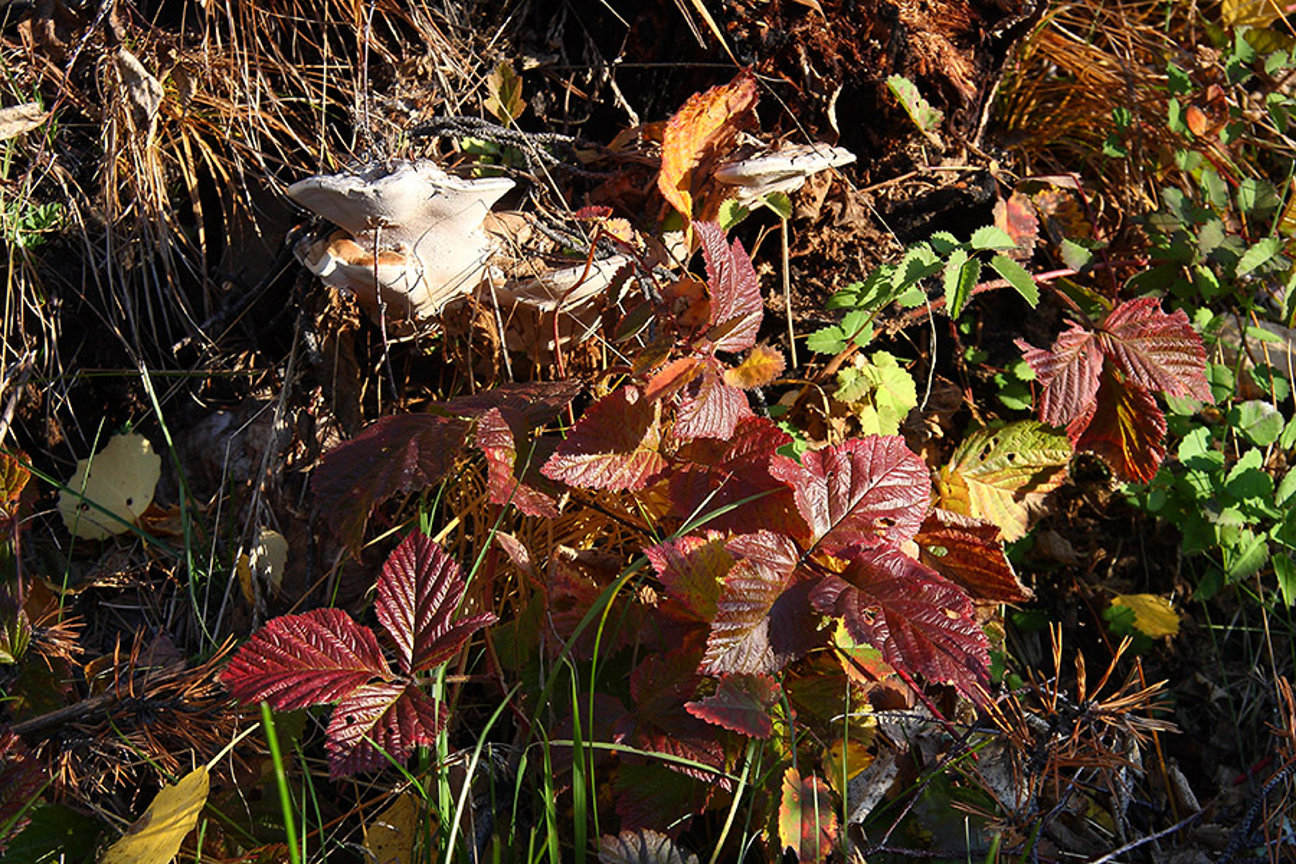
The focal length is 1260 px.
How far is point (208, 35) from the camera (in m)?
0.665
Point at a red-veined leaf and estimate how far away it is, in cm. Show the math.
Pixel: (306, 661)
Opposite edges: (221, 677), (380, 648)
Apparent size = √((380 − 221)² + (677 − 648)²) = 162 px
True size ≈ 6.3 cm
Distance = focal length × true size / apparent size = 1260 × 6.3 / 162 = 49.0 cm
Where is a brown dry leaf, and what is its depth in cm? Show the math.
Pixel: (703, 138)
Opposite edges: (664, 198), (745, 71)
Apparent size = √((745 − 664)² + (198 − 71)²) = 151 px
True size ≈ 7.2 cm
Distance = focal length × true size / apparent size = 1260 × 7.2 / 151 = 60.1 cm
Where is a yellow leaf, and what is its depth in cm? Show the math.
Pixel: (111, 487)
Opposite edges: (72, 532), (150, 444)
Apparent size = √((150 − 72)² + (532 − 444)²) = 118 px
True size ≈ 6.0 cm
Distance = focal length × true size / apparent size = 1260 × 6.0 / 118 = 64.1 cm
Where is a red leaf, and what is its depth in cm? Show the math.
Pixel: (909, 618)
Opposite edges: (843, 572), (988, 676)
Apparent size = √((988 − 843)² + (676 − 572)²) = 178 px
True size ≈ 6.7 cm
Distance = focal length × true size / apparent size = 1260 × 6.7 / 178 = 47.4 cm
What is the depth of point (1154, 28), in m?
0.801
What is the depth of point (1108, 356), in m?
0.609
